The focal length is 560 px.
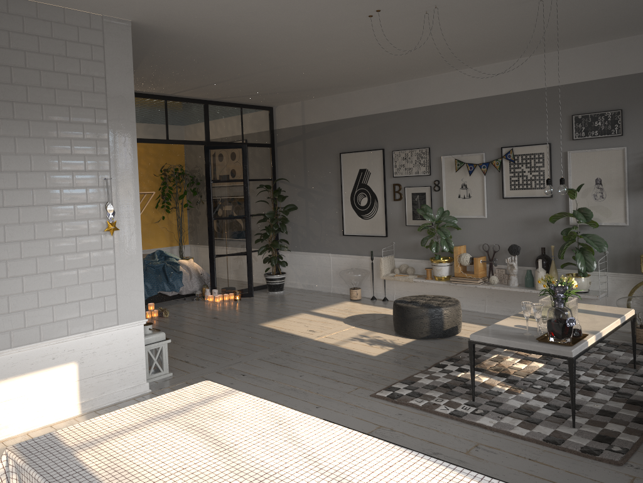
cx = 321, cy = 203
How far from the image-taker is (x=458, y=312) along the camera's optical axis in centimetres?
580

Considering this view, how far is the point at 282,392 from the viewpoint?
4.39 meters

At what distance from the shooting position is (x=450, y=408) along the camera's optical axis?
3.88m

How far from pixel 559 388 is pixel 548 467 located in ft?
4.08

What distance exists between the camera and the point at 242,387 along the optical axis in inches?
179

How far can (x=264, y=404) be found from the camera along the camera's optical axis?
2.11 meters

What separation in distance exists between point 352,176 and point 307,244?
1.44 m

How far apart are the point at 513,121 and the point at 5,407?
5.66 meters

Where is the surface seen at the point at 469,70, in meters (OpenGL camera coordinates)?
(1.82, 1.64, -6.83)

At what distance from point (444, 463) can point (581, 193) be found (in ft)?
16.7

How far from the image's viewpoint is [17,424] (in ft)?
12.5

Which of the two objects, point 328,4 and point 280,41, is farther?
point 280,41

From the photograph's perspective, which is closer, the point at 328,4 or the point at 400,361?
the point at 328,4

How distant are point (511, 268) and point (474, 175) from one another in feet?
4.00

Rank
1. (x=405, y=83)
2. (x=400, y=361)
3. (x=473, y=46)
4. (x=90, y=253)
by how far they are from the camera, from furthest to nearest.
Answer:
(x=405, y=83)
(x=473, y=46)
(x=400, y=361)
(x=90, y=253)

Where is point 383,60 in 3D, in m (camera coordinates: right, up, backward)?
(0.70, 1.60, -6.19)

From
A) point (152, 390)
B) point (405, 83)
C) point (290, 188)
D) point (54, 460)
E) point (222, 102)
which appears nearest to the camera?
point (54, 460)

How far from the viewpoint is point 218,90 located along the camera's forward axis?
24.9 ft

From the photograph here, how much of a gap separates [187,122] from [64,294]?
445cm

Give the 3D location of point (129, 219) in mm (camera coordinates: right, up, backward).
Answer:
(-1529, -125, -4413)

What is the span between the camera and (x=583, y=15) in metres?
4.81

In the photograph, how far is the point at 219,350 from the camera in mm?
5645

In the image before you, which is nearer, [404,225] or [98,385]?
[98,385]
